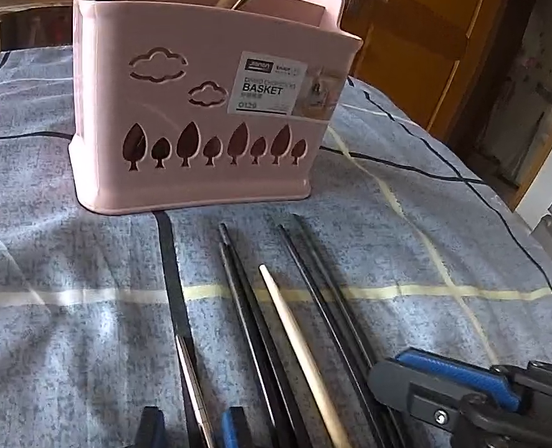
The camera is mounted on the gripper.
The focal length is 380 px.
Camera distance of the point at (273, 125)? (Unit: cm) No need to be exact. 21
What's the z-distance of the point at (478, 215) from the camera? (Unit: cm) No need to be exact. 33
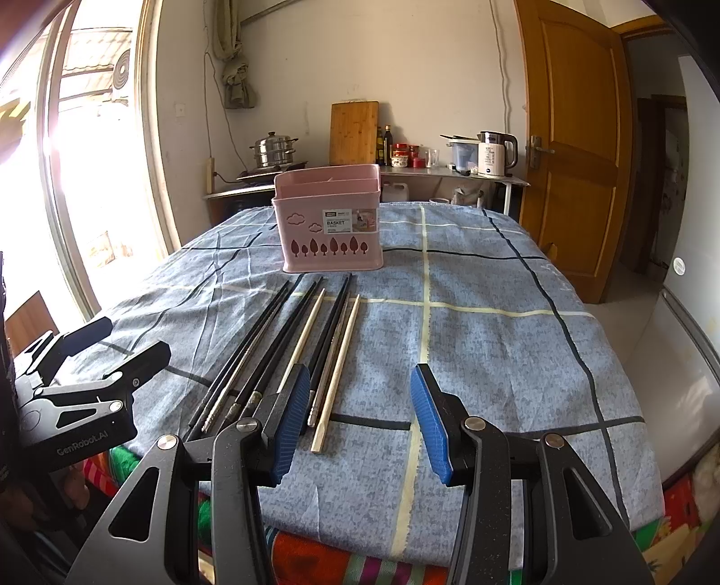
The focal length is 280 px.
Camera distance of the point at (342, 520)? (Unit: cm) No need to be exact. 12
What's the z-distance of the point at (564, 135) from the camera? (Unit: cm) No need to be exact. 96
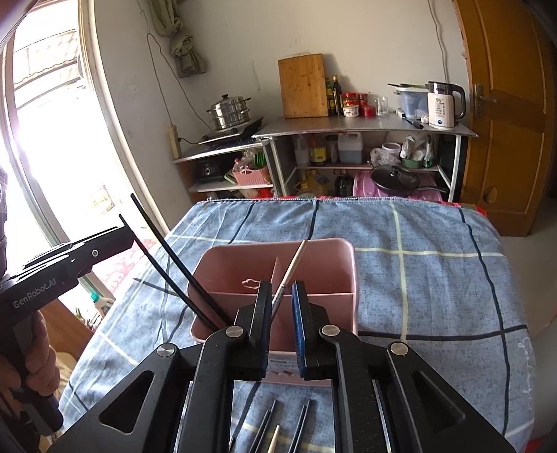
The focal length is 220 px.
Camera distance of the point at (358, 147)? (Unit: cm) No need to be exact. 129
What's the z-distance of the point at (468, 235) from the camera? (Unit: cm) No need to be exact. 31
